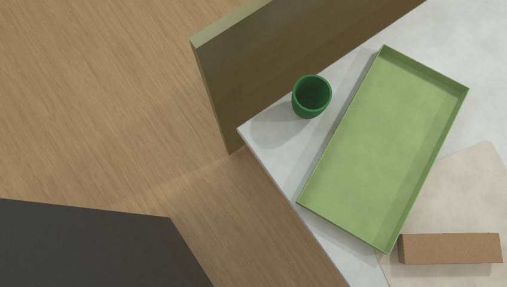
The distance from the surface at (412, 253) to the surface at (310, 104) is 35.2cm.
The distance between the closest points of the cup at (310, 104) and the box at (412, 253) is 27.8cm.
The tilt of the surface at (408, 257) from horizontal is 0 degrees.
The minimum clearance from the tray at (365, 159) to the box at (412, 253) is 0.4cm.
